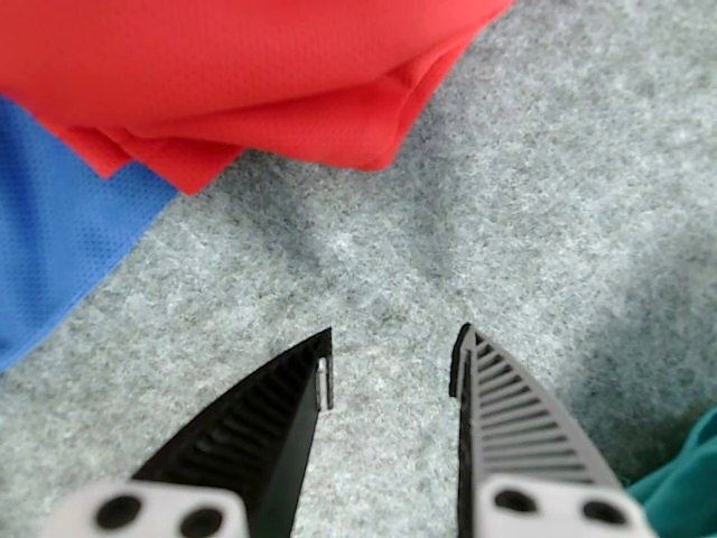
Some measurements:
Depth reading at point 93,420?
A) 5.4 inches
B) 2.6 inches
A
the depth at point 618,247?
A) 5.3 inches
B) 2.9 inches
A
What's the depth of point 189,331 in this frame?
A) 2.1 inches
B) 3.3 inches
C) 5.2 inches
C
